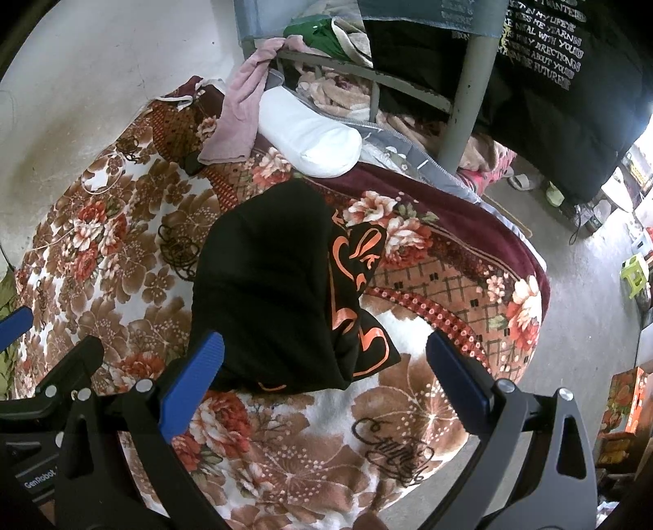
**69 cm — is the metal rail located at (465, 86) closer than that to the camera? Yes or no?**
yes

**Depth estimate for the spot at pixel (209, 356), please. Measure in cm. Roughly is fine. Just the number.**
9

**What depth does the camera see the spot at pixel (450, 321) at in cm? Roughly is fine. Just the number.**
32

**Which is farther away in this picture, the spot at pixel (469, 424) or the spot at pixel (476, 98)?**
spot at pixel (476, 98)

**Out of the spot at pixel (495, 284) and the spot at pixel (151, 98), which is closer in?**
spot at pixel (495, 284)

**how about the spot at pixel (403, 343), is it farther than 75 cm from the camera
Yes or no?**
no

**What's the 3D distance the spot at pixel (209, 356) to the metal rail located at (465, 86) in cm? Roughly is fine. Just the number.**
47

